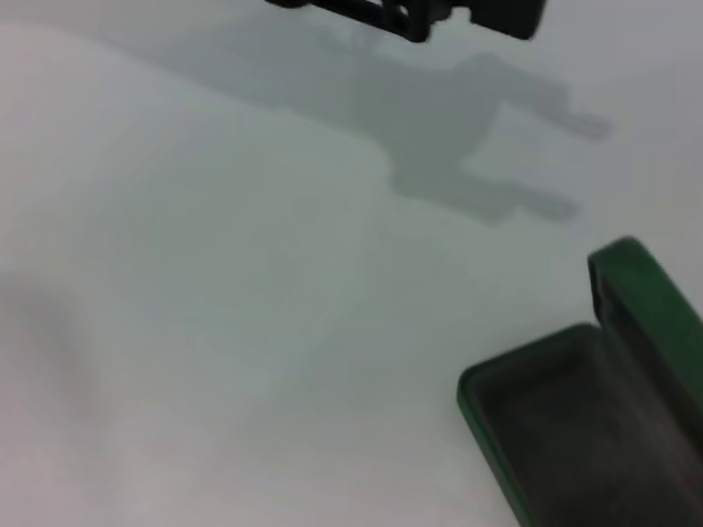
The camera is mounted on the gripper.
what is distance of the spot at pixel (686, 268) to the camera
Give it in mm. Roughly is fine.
It's about 355 mm away.
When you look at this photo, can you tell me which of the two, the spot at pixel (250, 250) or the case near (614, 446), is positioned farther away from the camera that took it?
The spot at pixel (250, 250) is further.
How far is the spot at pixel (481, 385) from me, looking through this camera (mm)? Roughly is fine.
Approximately 310 mm.
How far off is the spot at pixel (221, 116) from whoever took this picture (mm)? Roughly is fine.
Roughly 417 mm from the viewpoint.
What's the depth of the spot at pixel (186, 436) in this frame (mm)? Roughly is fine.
About 318 mm from the camera.
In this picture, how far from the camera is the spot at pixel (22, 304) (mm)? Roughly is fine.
Looks like 358 mm.
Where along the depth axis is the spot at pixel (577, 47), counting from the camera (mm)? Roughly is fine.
That's 436 mm.
